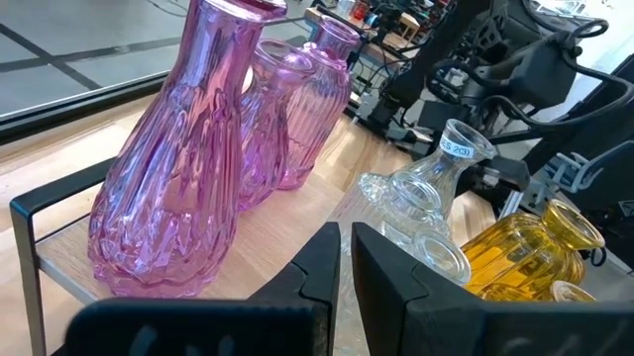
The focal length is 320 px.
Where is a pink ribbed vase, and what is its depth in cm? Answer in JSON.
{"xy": [282, 65], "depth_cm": 17.4}
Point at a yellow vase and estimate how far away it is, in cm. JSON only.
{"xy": [522, 256], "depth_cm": 19.4}
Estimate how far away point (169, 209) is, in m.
0.134
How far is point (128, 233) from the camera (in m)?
0.136
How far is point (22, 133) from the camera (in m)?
0.362
